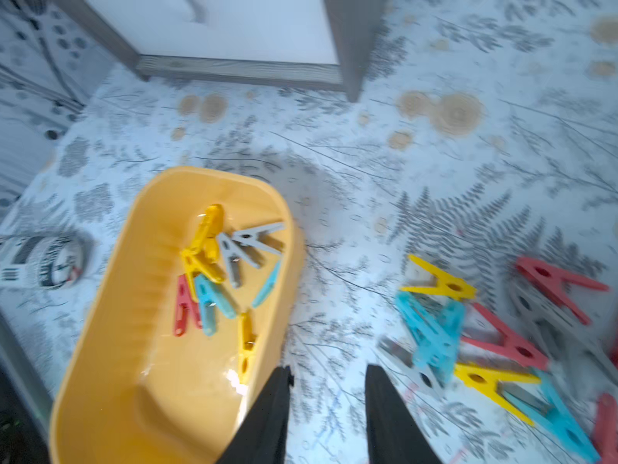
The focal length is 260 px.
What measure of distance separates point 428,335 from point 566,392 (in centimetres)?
9.9

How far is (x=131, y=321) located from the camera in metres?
0.261

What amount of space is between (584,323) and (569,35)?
24.0 cm

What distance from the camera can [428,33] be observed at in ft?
0.867

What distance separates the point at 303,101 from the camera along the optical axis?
30.0 centimetres

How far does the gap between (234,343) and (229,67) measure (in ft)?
0.951

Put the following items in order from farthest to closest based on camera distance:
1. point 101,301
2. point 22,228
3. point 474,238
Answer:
point 22,228 → point 101,301 → point 474,238

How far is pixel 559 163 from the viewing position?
0.200 m

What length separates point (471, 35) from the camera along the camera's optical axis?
250 mm

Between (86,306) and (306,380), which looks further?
(86,306)

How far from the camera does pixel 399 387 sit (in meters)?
0.203

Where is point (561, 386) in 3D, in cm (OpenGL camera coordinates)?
(17.8, -10.1, -17.0)

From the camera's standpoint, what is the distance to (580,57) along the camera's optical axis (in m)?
0.215

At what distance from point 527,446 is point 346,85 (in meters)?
0.312

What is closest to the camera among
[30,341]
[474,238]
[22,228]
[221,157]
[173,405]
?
[474,238]

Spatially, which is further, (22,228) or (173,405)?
(22,228)

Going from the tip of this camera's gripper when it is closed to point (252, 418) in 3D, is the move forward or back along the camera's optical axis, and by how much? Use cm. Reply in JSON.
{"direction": "back", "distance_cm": 2.6}

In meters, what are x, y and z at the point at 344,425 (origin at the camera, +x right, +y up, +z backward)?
(0.030, -0.147, -0.210)

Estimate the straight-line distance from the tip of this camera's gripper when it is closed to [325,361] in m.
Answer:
0.142

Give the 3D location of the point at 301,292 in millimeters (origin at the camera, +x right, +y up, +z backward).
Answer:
(-6, -53, -246)

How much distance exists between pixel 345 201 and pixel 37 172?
54.1 cm

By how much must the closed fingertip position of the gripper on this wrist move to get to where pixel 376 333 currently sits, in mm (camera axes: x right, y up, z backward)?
(51, -29, -123)

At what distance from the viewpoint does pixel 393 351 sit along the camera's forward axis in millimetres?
210

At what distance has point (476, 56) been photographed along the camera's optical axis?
246 millimetres

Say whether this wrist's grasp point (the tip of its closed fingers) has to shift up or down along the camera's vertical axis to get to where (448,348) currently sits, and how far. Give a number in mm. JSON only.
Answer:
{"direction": "down", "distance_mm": 26}

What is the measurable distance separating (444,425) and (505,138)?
22.6 cm

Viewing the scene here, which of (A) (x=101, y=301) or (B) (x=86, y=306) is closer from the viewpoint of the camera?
(A) (x=101, y=301)
